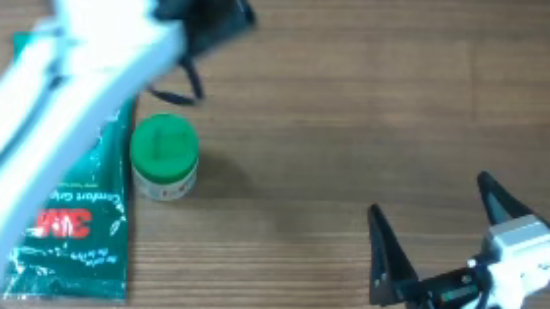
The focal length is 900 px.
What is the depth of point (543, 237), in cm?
69.2
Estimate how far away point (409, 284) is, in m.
0.676
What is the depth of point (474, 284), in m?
0.676
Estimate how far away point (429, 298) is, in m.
0.672
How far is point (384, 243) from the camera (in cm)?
70.4
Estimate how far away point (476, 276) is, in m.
0.679
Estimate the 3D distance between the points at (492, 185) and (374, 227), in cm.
10.1
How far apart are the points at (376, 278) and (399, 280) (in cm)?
5.4
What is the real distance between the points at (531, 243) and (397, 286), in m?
0.119
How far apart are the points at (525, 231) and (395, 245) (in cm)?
10.4
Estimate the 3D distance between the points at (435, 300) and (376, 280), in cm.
6.6
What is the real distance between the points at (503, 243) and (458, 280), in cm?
9.2
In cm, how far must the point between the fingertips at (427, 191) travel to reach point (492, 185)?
5.1
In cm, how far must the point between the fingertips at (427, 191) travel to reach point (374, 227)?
5.5
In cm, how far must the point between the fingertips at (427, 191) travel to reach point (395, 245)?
6.9
